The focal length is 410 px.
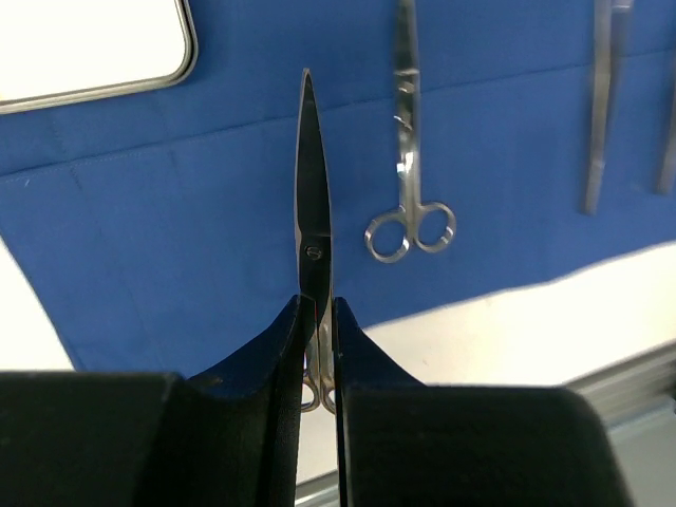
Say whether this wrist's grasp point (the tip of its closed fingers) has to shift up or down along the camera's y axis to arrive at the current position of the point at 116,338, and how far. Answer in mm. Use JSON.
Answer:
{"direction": "down", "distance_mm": 24}

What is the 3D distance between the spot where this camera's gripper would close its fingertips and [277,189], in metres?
0.072

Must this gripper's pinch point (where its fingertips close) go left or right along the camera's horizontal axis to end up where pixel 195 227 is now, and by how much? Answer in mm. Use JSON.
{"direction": "left", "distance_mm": 60}

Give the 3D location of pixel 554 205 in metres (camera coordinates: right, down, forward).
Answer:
(0.131, -0.031, 0.247)

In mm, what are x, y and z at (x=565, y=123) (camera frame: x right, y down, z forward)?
(126, -73, 225)

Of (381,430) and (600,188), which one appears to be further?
(600,188)

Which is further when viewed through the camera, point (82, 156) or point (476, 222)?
point (476, 222)

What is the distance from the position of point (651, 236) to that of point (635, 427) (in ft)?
0.746

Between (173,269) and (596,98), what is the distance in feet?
0.787

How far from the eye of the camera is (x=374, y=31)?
179 mm

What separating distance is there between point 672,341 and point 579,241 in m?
0.179

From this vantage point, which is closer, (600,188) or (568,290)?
(600,188)

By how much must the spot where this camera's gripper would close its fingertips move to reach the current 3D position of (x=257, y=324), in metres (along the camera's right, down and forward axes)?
(-0.038, 0.020, 0.077)

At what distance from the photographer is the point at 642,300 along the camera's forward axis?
31.5cm

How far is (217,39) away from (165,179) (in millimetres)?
62

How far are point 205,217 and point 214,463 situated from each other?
158 millimetres

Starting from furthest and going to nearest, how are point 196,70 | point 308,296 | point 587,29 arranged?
point 587,29 > point 196,70 > point 308,296

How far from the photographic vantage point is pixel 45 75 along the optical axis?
154 mm

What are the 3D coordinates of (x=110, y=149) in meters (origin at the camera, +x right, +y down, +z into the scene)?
(-0.094, -0.044, 0.171)

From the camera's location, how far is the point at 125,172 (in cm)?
17.6

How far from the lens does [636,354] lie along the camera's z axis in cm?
34.6

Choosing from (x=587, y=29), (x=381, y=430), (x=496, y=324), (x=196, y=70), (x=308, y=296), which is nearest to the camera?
(x=381, y=430)

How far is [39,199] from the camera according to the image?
0.171m

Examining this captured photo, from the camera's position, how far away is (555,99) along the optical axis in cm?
21.7

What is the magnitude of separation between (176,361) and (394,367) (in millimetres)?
172

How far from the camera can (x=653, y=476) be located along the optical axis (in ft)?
1.530

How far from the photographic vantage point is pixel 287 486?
0.090 meters
